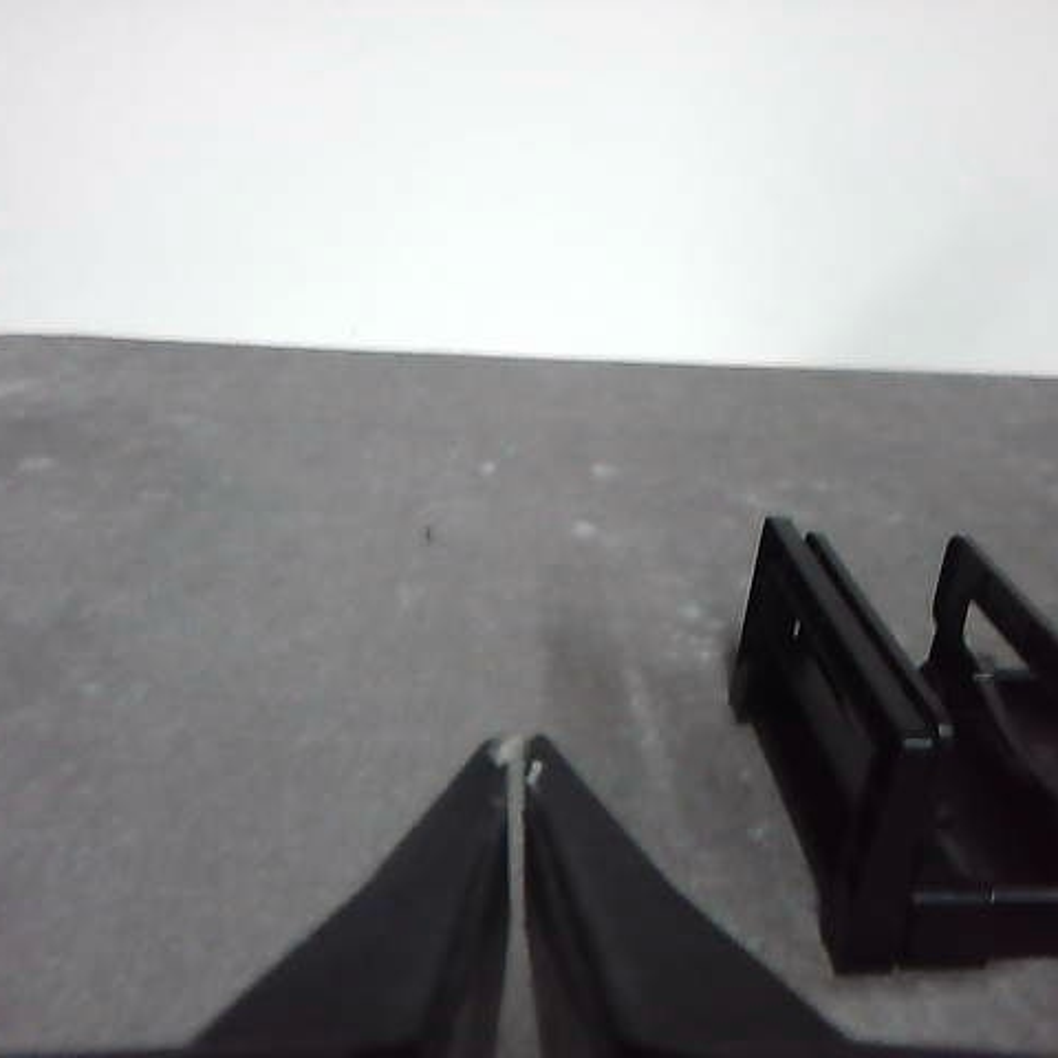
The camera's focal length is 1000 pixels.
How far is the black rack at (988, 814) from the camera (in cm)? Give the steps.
Actual size ≈ 13.4 cm
Edges: (967, 541), (967, 964)
Size in pixels = 964 − 541 = 423 px
Depth = focal length × actual size ÷ size in pixels = 1000 × 13.4 ÷ 423 = 31.7 cm
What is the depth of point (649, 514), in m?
0.518
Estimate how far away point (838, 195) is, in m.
0.672
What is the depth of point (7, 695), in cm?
35.9
